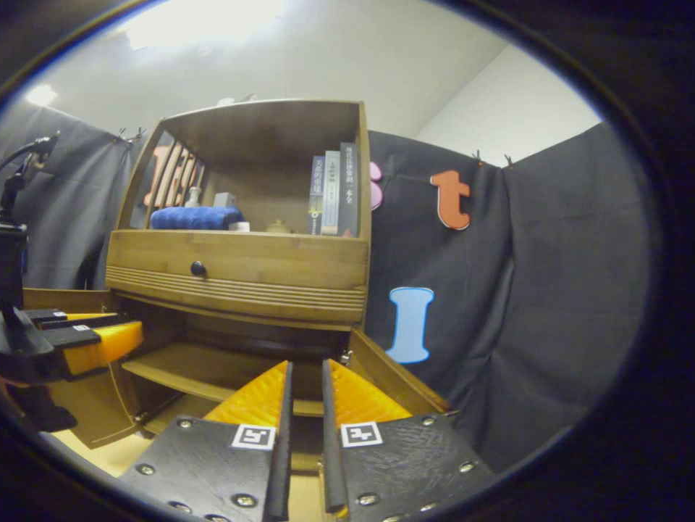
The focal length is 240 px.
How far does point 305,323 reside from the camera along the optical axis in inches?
12.40

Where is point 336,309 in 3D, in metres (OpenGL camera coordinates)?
(-0.014, -0.076, -0.317)

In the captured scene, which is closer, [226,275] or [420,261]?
[226,275]

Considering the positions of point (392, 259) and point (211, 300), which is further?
point (392, 259)

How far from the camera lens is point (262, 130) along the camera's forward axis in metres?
0.475

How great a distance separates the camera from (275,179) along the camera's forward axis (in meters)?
0.639

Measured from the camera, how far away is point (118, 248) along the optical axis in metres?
0.244

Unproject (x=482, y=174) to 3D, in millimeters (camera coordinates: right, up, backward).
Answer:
(637, 440, -863)

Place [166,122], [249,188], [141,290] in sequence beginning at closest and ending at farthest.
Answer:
[141,290] → [166,122] → [249,188]

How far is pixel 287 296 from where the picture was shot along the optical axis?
30.4cm

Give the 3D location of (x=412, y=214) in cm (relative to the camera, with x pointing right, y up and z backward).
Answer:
(22.9, 18.1, -77.1)

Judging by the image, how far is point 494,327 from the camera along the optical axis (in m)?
0.757

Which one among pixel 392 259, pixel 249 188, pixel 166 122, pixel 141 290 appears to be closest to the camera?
pixel 141 290

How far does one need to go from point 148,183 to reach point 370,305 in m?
0.786

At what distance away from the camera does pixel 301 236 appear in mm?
317

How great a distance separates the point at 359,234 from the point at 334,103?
36.5cm

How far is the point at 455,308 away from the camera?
74.2 centimetres

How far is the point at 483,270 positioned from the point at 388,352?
1.618 feet

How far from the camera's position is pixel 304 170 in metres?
0.657

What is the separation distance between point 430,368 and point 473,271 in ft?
1.376

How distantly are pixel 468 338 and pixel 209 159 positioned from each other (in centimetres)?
112.4

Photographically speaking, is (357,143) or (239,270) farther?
(357,143)

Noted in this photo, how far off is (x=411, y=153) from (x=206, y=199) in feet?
2.537
